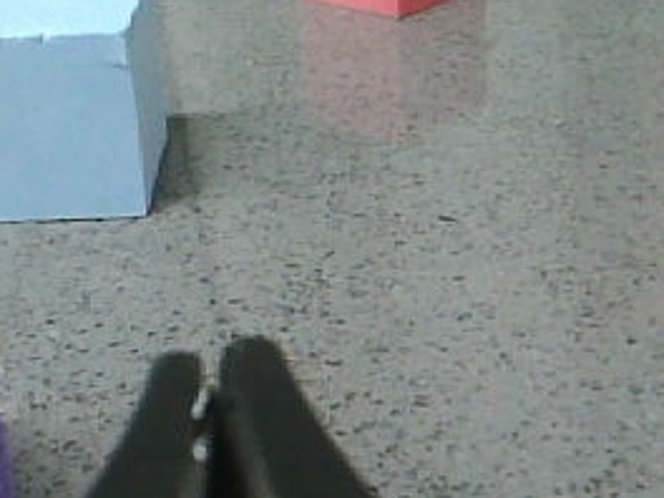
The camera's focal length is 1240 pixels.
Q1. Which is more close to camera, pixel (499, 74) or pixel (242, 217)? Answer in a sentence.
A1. When pixel (499, 74) and pixel (242, 217) are compared by distance to the camera, the closer is pixel (242, 217).

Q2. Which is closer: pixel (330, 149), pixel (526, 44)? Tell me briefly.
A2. Depth-wise, of pixel (330, 149) and pixel (526, 44), the nearer is pixel (330, 149).

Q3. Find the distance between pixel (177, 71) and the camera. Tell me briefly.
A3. Looking through the camera, pixel (177, 71) is about 49 cm away.

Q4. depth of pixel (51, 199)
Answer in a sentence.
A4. From the viewpoint of this photo, pixel (51, 199) is 38 cm away.

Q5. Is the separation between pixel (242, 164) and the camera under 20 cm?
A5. No

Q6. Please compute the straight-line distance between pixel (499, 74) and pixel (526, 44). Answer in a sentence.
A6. Measured point to point, pixel (499, 74) and pixel (526, 44) are 4 cm apart.

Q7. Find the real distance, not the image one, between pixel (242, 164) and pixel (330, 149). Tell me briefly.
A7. The straight-line distance between pixel (242, 164) and pixel (330, 149) is 3 cm.

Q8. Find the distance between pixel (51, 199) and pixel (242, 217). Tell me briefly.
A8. Going straight from pixel (51, 199) to pixel (242, 217) covers 6 cm.

